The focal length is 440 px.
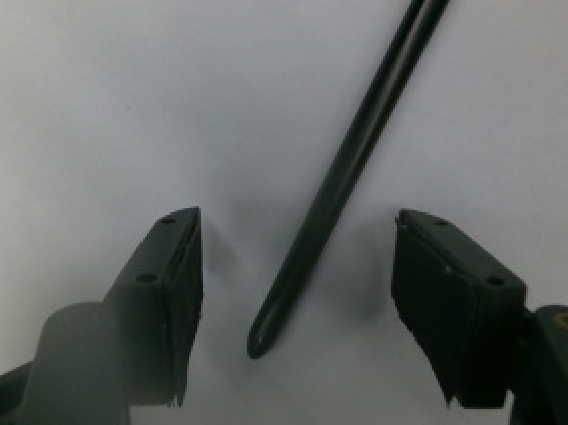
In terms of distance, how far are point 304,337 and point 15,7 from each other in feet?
0.375

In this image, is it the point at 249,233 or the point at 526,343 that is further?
the point at 249,233

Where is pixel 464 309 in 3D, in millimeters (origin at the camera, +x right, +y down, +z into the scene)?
(28, 15, 69)

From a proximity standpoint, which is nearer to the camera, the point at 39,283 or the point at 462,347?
the point at 462,347

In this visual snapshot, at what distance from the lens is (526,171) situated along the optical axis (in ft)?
0.356

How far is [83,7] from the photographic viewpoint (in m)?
0.106

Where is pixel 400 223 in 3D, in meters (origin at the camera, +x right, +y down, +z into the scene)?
(0.025, 0.002, 0.097)

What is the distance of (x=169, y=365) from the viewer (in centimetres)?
6.8

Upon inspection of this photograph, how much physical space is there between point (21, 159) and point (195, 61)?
0.179ft

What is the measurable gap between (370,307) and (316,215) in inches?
1.16

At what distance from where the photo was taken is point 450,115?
4.22 inches

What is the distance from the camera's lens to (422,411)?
0.393ft

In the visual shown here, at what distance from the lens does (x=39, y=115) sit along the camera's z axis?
0.365 feet

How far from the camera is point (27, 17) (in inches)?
4.23

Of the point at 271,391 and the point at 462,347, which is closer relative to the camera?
the point at 462,347

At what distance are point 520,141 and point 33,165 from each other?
0.408 ft

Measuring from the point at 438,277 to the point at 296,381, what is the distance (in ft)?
0.200

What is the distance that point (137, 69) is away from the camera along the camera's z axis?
0.108 metres

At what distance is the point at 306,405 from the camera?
12.1 cm

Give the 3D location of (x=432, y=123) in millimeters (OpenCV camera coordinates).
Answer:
(36, -22, 108)
